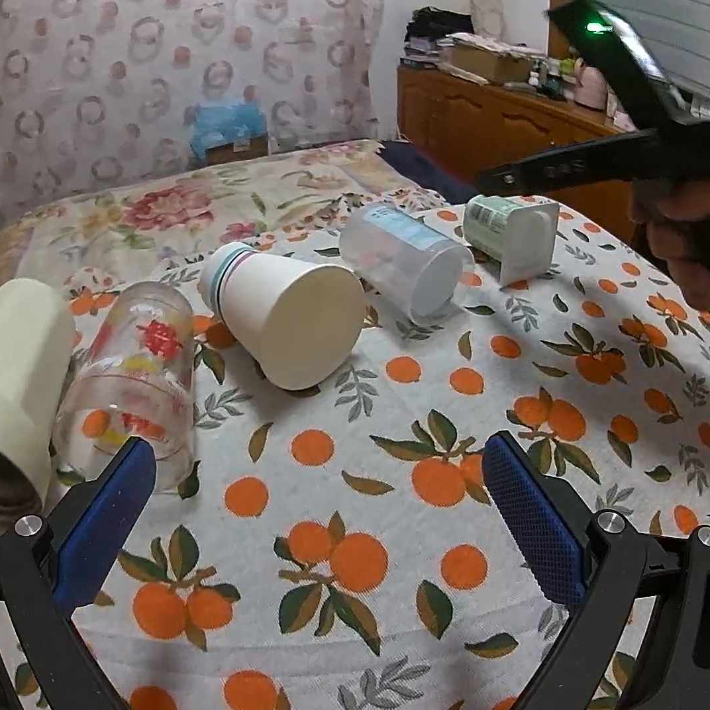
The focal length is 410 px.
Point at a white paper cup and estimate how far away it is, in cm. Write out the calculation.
Location: (296, 313)
Edge pixels: (238, 340), (333, 263)
Size in the image = sqrt((333 - 238)^2 + (340 - 263)^2) = 122 px
Physical size: about 6.2 cm
Distance = focal length * physical size / size in the image = 410 * 6.2 / 122 = 20.8 cm
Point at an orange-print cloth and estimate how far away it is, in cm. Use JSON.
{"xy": [333, 573], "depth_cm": 14.8}
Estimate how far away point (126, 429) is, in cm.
20.2
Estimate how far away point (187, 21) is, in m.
1.451
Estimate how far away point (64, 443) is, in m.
0.164
